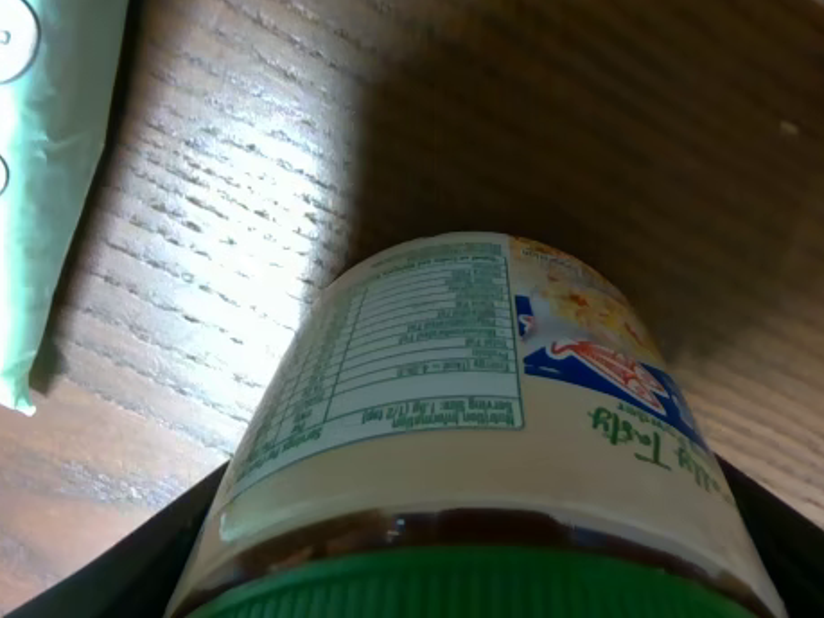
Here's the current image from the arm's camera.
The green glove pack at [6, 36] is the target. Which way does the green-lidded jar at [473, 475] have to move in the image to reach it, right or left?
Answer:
left
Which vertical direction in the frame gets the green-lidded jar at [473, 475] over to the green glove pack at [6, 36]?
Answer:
up
